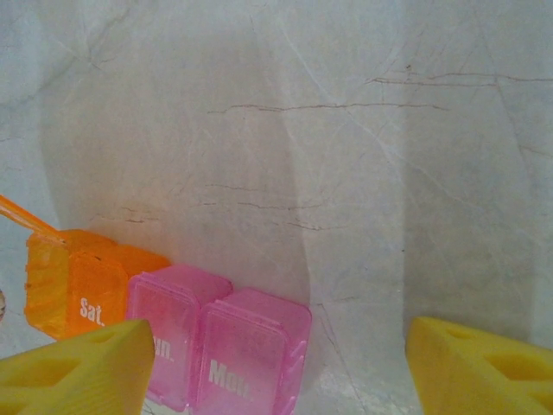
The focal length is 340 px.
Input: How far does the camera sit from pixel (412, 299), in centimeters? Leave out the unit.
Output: 9.3
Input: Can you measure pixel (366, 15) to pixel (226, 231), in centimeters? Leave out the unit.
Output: 7.8
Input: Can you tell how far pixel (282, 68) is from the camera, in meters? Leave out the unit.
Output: 0.105
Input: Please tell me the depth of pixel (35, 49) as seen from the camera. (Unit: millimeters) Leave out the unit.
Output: 156
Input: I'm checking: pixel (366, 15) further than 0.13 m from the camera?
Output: No
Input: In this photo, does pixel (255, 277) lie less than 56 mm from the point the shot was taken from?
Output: No
